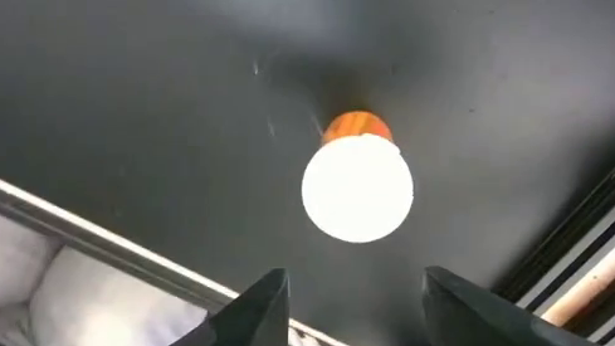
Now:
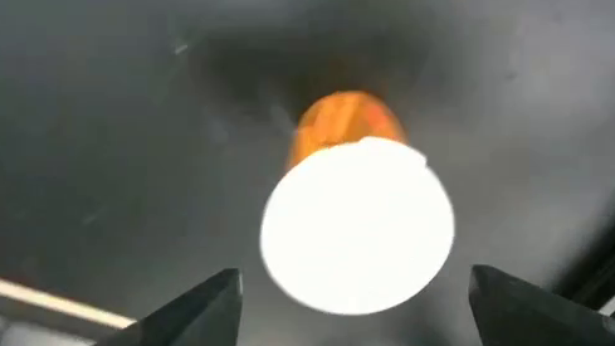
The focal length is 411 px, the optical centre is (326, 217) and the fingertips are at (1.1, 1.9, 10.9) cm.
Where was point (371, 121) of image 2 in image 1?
[374, 129]
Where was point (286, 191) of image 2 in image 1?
[316, 166]
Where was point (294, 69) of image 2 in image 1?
[329, 89]
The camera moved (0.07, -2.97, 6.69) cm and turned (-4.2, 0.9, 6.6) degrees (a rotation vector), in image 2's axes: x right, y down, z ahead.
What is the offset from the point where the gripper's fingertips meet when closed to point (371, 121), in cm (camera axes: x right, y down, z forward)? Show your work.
Match in image 1: (374, 129)
Lens distortion: small
With the camera's turn undone = (374, 129) rotated by (4.2, -0.9, -6.6) degrees = (356, 92)
Shift in y = 92 - 121 = -29 px
Pixels from centre = 92 - 217 = -125 px
Depth = (focal length * move down - pixels from centre * move ahead) / shift = (411 * (-2.97) - (-125) * 6.69) / (-29) = (-1220.67 - (-836.25)) / (-29) = -384.42 / (-29) = 13.3 cm
Right of the camera = (x - centre x) * depth / focal length = (371 - 326) * 13.3 / 411 = 1.5 cm
Down from the camera = (y - centre y) * depth / focal length = (121 - 217) * 13.3 / 411 = -3.1 cm
Offset = (right, down, depth) - fingertips = (1.5, -3.1, 13.3) - (1.1, 1.9, 10.9) = (0.4, -5.0, 2.4) cm
Between the fingers? no
